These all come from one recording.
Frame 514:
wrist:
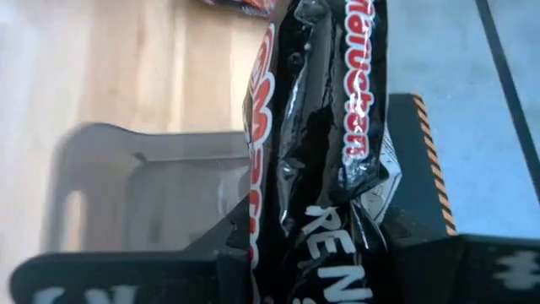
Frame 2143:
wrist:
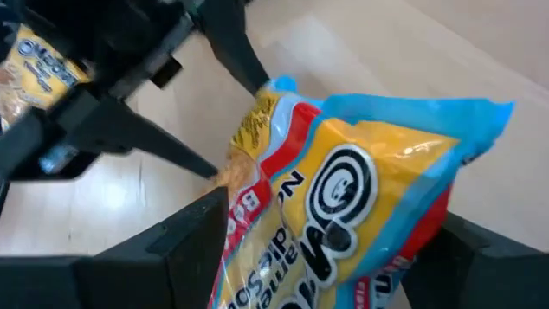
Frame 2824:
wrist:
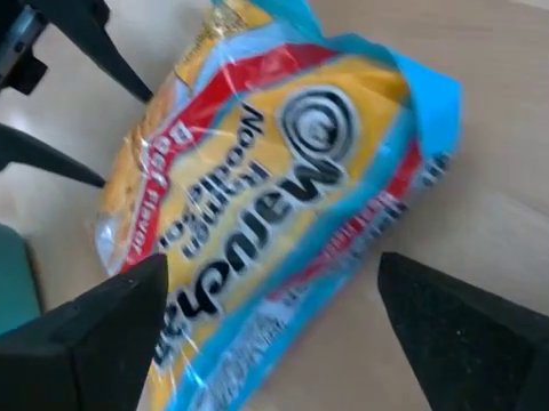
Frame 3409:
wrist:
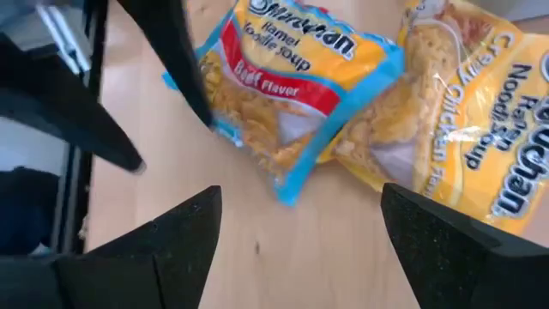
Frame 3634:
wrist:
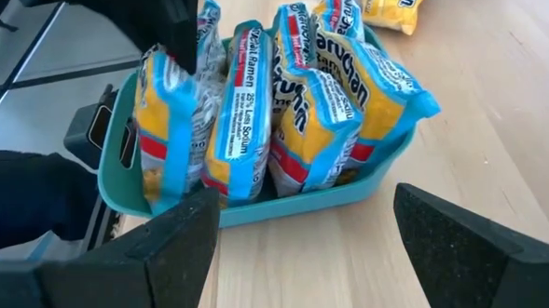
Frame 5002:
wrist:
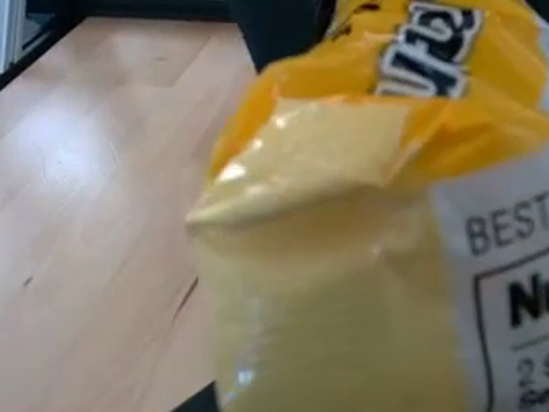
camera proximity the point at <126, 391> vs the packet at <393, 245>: the packet at <393, 245>
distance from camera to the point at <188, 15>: 51.3 cm
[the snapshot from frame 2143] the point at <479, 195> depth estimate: 11.8 cm
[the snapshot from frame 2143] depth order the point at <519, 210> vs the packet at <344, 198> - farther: the point at <519, 210>
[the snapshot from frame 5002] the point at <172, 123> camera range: 39.2 cm
